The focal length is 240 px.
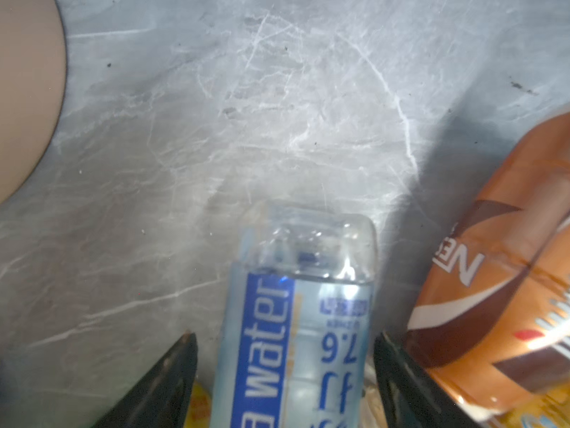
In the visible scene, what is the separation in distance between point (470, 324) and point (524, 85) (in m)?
0.126

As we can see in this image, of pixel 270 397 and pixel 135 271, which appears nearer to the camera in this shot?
pixel 270 397

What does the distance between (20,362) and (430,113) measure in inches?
10.91

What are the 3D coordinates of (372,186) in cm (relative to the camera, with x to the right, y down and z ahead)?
(4.9, -1.5, 13.3)

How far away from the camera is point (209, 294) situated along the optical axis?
0.457ft

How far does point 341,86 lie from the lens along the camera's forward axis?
135 millimetres

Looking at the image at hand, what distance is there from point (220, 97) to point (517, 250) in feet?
0.495

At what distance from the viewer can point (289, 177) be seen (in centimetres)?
13.6

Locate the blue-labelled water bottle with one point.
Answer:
(296, 307)

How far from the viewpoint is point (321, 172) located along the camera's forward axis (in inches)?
5.32

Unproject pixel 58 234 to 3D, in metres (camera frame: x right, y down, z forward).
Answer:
(-0.137, 0.012, 0.146)

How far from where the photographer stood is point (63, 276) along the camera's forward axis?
146 millimetres

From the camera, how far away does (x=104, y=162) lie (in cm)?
14.4

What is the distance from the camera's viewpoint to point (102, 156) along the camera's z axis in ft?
0.474

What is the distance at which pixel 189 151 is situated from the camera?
0.461 ft

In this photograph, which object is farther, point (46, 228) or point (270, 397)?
point (46, 228)

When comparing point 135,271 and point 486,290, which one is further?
point 135,271

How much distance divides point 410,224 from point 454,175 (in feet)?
0.113
